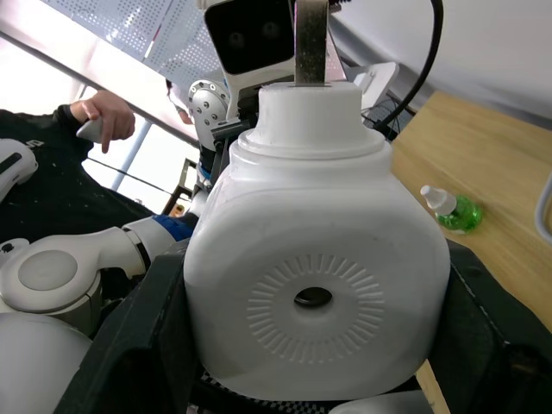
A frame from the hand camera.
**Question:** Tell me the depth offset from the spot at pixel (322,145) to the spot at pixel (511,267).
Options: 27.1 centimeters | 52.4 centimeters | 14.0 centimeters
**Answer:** 27.1 centimeters

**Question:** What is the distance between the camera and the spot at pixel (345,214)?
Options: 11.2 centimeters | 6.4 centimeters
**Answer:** 6.4 centimeters

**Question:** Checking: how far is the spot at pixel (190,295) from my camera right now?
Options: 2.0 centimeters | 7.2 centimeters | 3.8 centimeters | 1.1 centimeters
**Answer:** 7.2 centimeters

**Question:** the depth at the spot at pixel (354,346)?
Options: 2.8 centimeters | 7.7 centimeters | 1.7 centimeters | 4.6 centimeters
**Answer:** 7.7 centimeters

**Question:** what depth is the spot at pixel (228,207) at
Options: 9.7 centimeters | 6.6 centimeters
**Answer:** 6.6 centimeters

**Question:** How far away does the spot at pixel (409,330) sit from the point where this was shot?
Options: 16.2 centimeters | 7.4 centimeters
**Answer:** 7.4 centimeters

